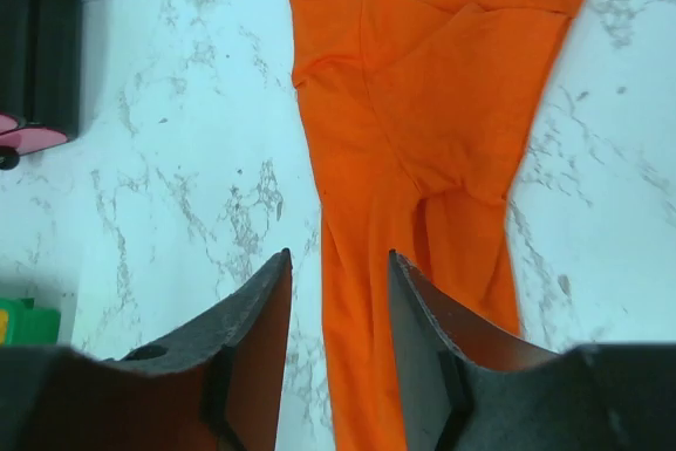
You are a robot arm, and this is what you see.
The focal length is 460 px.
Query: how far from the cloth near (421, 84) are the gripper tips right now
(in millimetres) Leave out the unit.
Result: 274
